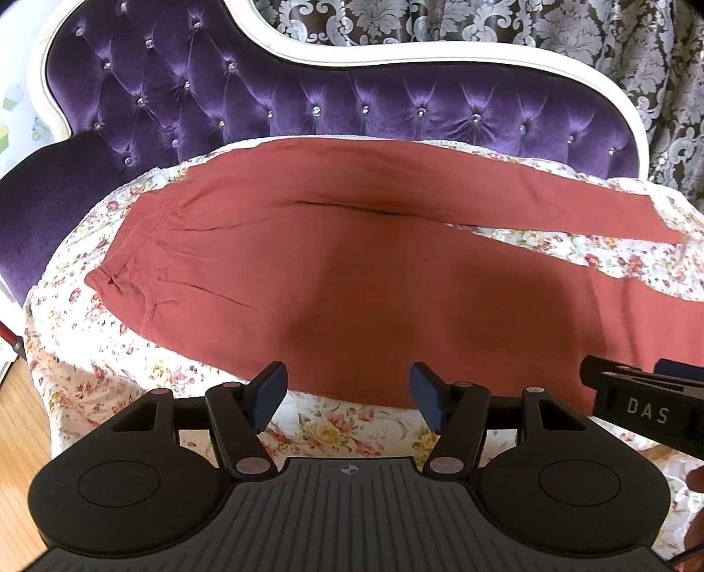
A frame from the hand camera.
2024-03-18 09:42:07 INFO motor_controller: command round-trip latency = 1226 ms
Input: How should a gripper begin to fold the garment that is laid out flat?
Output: Pinch one edge gently and lift slowly.
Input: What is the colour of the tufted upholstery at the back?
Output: Deep purple.
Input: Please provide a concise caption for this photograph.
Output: A pair of trousers lies spread out on a floral sheet, with a gripper in the foreground.
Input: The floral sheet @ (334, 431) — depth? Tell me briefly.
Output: Relative to the camera, the floral sheet @ (334, 431) sits at a depth of 244mm.
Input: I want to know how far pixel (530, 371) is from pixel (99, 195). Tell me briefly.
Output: Measured point to point, pixel (530, 371) and pixel (99, 195) are 729mm apart.
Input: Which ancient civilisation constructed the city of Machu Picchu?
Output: The Inca civilisation constructed Machu Picchu.
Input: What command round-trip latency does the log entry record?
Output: 1226 ms.
